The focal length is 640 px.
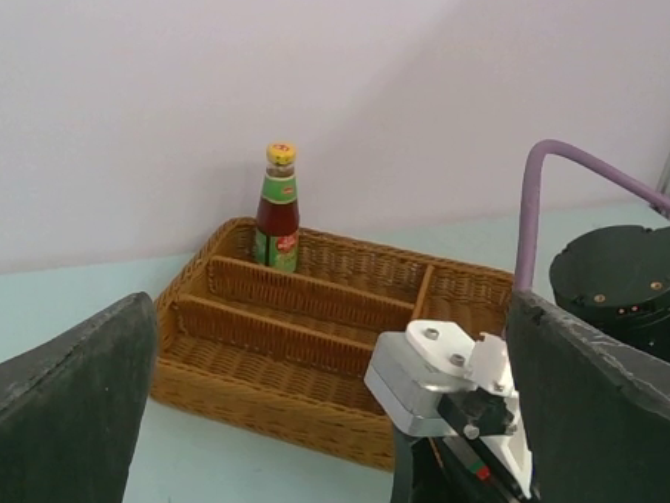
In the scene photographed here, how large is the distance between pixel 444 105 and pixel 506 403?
0.710 meters

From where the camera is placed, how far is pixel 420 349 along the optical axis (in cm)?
25.3

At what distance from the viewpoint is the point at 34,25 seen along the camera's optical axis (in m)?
0.671

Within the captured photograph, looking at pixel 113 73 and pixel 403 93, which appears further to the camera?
pixel 403 93

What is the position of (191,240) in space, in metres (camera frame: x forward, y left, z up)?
(0.878, 0.198, 0.016)

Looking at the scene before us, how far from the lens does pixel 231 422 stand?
0.632 metres

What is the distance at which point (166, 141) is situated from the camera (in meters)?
0.789

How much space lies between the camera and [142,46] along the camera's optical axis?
717 mm

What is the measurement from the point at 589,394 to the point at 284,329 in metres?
0.587

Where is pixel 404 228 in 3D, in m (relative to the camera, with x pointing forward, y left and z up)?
(0.978, -0.107, 0.036)

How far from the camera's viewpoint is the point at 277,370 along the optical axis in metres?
0.689

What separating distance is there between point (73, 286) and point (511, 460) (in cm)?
67.2

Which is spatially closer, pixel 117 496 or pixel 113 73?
pixel 117 496

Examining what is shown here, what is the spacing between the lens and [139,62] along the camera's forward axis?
726 millimetres

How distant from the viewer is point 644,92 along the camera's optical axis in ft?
3.250

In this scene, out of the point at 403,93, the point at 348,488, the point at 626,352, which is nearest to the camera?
the point at 626,352

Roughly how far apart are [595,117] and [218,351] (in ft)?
2.253

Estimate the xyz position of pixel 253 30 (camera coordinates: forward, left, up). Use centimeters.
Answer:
(74.6, 9.7, 26.3)

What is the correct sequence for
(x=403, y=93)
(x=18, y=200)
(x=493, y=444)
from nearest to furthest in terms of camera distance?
(x=493, y=444), (x=18, y=200), (x=403, y=93)

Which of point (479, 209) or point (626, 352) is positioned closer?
point (626, 352)

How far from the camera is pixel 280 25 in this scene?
0.753m

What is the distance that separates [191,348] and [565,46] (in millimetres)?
661

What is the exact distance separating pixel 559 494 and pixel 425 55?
0.786 metres
